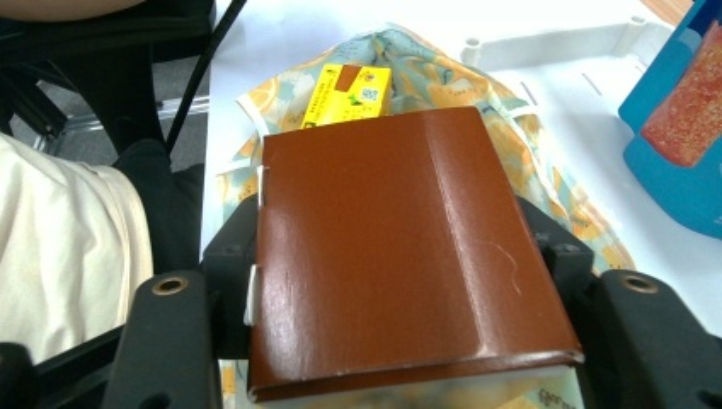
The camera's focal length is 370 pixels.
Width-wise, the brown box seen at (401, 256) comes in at 5.8 cm.
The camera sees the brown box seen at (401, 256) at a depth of 7.6 cm.
